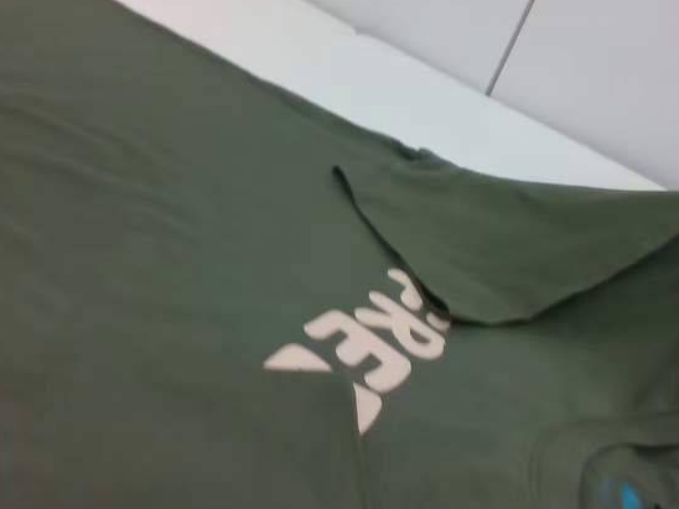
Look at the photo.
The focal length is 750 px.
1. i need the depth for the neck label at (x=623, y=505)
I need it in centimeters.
34.5 centimeters.
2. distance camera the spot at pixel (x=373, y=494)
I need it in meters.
0.300 meters.
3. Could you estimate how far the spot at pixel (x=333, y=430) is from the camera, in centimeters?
32.0 centimeters.
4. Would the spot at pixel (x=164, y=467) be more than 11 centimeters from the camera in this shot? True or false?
True.
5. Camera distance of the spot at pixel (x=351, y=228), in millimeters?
482 millimeters.
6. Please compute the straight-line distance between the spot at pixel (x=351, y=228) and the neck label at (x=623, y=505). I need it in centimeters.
22.4 centimeters.
